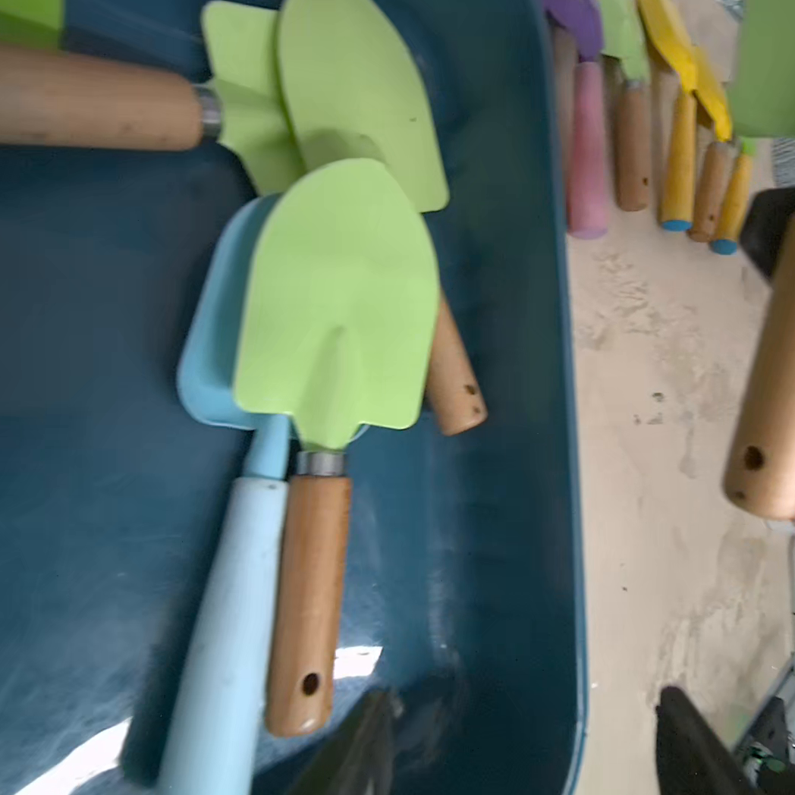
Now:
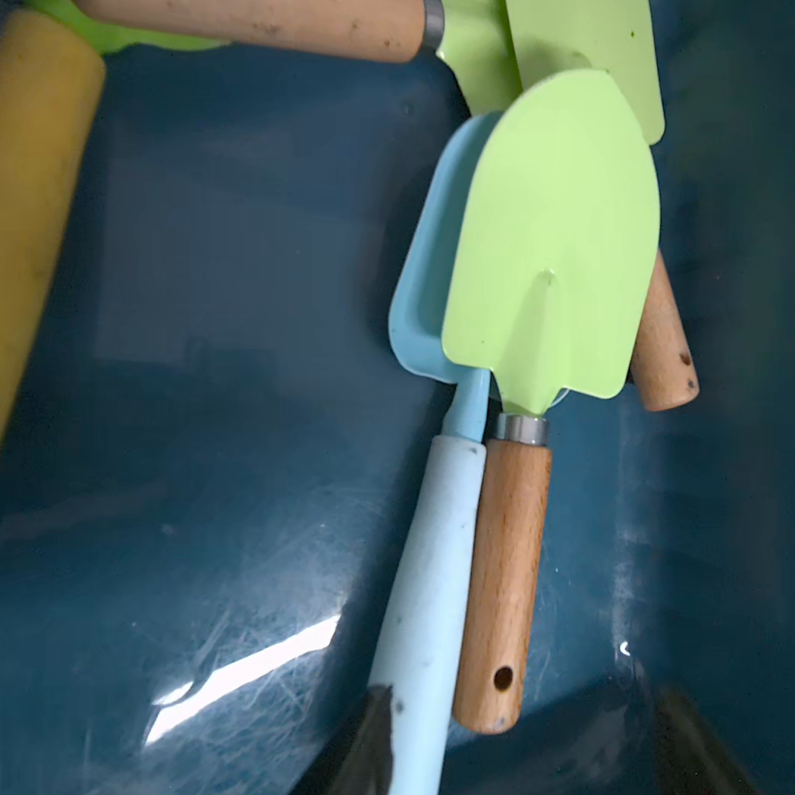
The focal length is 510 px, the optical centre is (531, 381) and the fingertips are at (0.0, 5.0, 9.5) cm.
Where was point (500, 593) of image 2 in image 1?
[303, 609]
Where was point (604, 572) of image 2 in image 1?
[421, 580]
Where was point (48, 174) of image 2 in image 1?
out of view
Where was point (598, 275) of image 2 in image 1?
[386, 325]
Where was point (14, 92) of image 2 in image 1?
out of view
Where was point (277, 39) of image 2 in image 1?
[45, 141]
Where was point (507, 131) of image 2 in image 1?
[285, 210]
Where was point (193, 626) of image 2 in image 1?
out of view
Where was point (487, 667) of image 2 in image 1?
[294, 677]
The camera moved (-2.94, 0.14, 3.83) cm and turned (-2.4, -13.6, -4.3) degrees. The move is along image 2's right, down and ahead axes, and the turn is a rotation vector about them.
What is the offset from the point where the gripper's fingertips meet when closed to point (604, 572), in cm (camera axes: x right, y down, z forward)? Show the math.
Match in image 1: (421, 580)
Lens distortion: small
With the camera's turn undone = (421, 580) rotated by (2.4, 13.6, 4.3) degrees = (531, 547)
Shift in x = 531 − 604 = -73 px
Pixels from centre = 531 − 531 = 0 px
Depth = (focal length × move right − pixels from centre × move ahead) / shift = (510 × (-2.94) − 0 × 3.83) / (-73) = (-1499.4 − 0) / (-73) = -1499.4 / (-73) = 20.5 cm
Right of the camera ≈ 3.0 cm
Down from the camera ≈ 7.2 cm
From the fingertips = (right, down, depth) − fingertips = (3.0, 7.2, 20.5) − (0.0, 5.0, 9.5) = (3.0, 2.2, 11.0) cm
Would the fingertips close on that exact spot? no
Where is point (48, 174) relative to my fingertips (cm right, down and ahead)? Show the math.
Match in image 1: out of view, so can't triangulate
Estimated depth ≈ 9.8 cm
Right of the camera ≈ -9.4 cm
Down from the camera ≈ -3.8 cm
From the fingertips = (right, down, depth) − fingertips = (-9.4, -3.8, 9.8) − (0.0, 5.0, 9.5) = (-9.4, -8.8, 0.3) cm
Would the fingertips close on that exact spot? no
